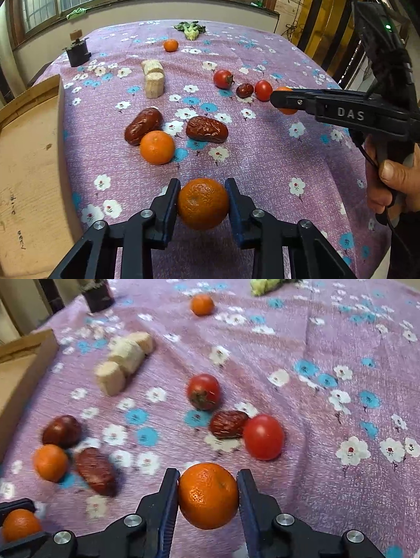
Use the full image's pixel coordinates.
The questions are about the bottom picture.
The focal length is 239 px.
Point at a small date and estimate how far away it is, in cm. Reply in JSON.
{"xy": [228, 423], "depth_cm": 17.9}
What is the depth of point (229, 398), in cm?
21.0
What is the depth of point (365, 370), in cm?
21.2
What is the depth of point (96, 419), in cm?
21.9
